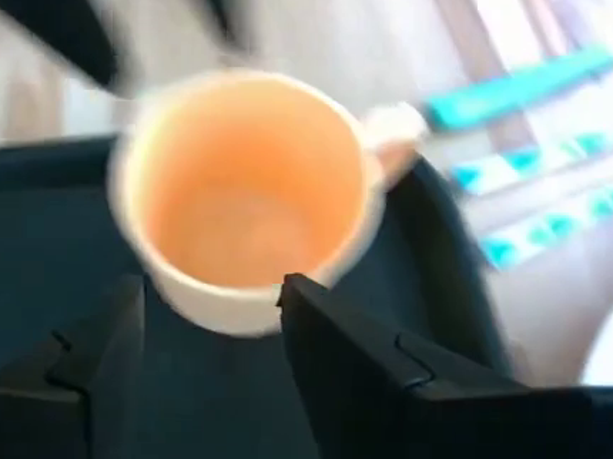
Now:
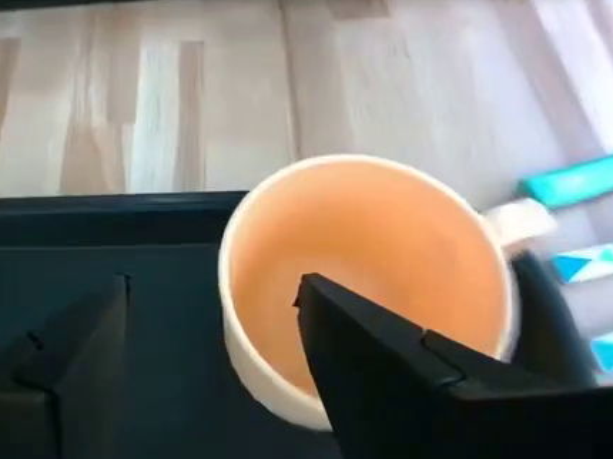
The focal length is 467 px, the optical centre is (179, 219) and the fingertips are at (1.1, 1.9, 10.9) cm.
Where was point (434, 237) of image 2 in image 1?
[324, 149]
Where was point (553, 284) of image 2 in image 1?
[449, 193]
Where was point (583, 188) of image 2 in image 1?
[485, 107]
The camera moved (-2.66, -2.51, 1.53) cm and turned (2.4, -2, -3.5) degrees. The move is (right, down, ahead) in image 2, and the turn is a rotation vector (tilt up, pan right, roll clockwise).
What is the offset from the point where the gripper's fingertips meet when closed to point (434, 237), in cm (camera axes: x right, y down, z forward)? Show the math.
Match in image 1: (324, 149)
Lens distortion: small
With the camera's turn undone = (324, 149) rotated by (-2.4, 2, 3.5) degrees = (345, 178)
Disparity in x = 345 - 434 = -89 px
Pixels from centre = 345 - 179 = 166 px
Depth = (focal length · move right - pixels from centre · move ahead) / disparity = (467 · (-2.66) - 166 · 1.53) / (-89) = (-1242.22 - 253.98) / (-89) = -1496.2 / (-89) = 16.8 cm
Right of the camera = (x - centre x) · depth / focal length = (434 - 179) · 16.8 / 467 = 9.2 cm
Down from the camera = (y - centre y) · depth / focal length = (237 - 219) · 16.8 / 467 = 0.6 cm
From the fingertips = (right, down, depth) - fingertips = (9.2, 0.6, 16.8) - (1.1, 1.9, 10.9) = (8.1, -1.3, 5.9) cm
Between the fingers? no
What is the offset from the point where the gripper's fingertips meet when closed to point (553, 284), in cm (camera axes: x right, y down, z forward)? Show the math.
Match in image 1: (449, 193)
Lens distortion: small
With the camera's turn undone = (449, 193) rotated by (-2.4, 2, 3.5) degrees = (472, 230)
Disparity in x = 472 - 553 = -81 px
Pixels from centre = 472 - 179 = 293 px
Depth = (focal length · move right - pixels from centre · move ahead) / disparity = (467 · (-2.66) - 293 · 1.53) / (-81) = (-1242.22 - 448.29) / (-81) = -1690.51 / (-81) = 20.9 cm
Right of the camera ≈ 17.0 cm
Down from the camera ≈ 2.9 cm
From the fingertips = (right, down, depth) - fingertips = (17.0, 2.9, 20.9) - (1.1, 1.9, 10.9) = (15.9, 1.0, 10.0) cm
Between the fingers? no
